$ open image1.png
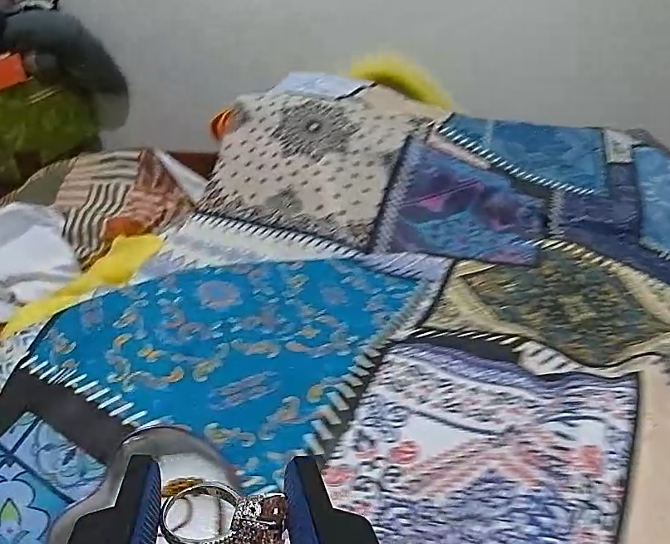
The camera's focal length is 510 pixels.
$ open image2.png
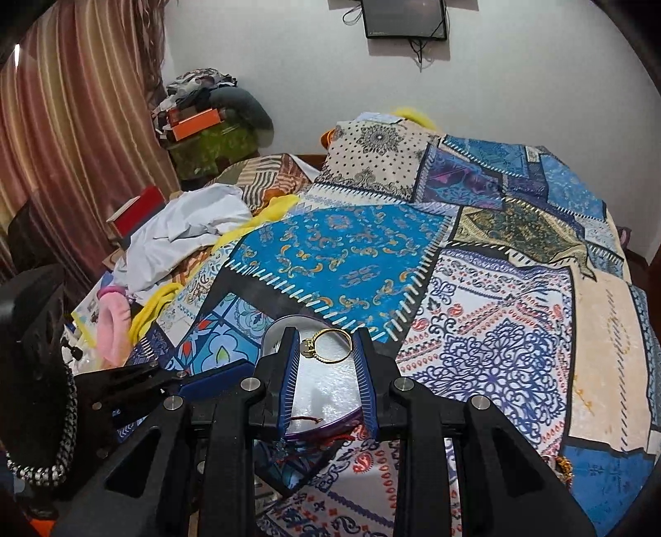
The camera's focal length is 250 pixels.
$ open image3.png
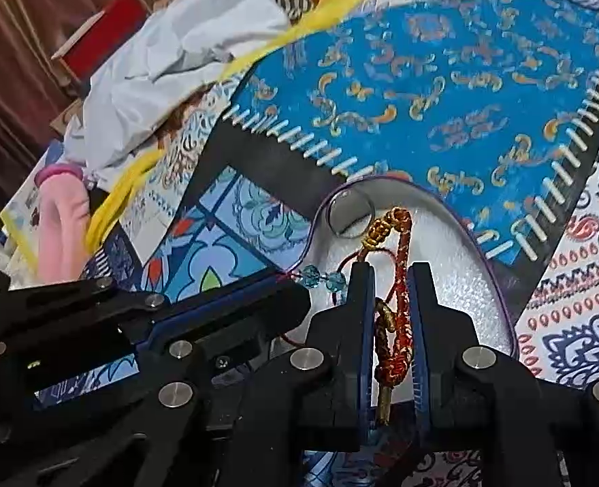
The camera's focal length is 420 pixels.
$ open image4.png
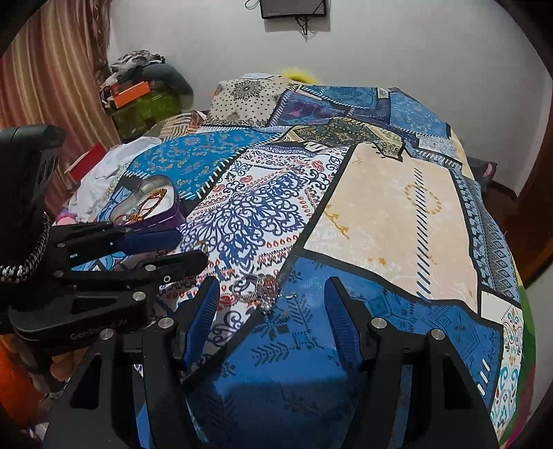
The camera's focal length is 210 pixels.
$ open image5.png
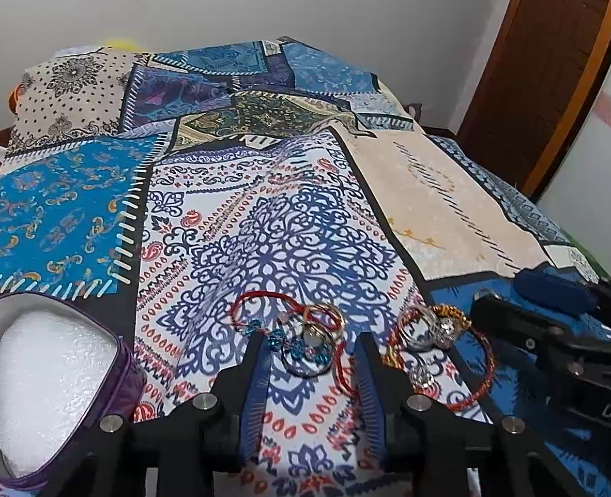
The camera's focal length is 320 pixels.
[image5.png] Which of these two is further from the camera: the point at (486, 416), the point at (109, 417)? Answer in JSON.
{"answer": "point at (486, 416)"}
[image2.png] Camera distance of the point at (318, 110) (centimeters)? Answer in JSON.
{"answer_cm": 128.7}
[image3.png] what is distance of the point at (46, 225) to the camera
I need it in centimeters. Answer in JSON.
{"answer_cm": 59.0}
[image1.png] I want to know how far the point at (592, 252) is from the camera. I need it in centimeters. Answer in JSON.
{"answer_cm": 45.5}
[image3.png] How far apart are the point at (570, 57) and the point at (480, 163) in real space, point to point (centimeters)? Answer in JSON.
{"answer_cm": 10.9}
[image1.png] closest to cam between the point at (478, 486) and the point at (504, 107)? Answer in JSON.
{"answer": "point at (478, 486)"}
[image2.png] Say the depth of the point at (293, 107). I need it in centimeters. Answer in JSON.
{"answer_cm": 132.2}
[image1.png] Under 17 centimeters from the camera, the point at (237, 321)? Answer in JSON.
{"answer": false}
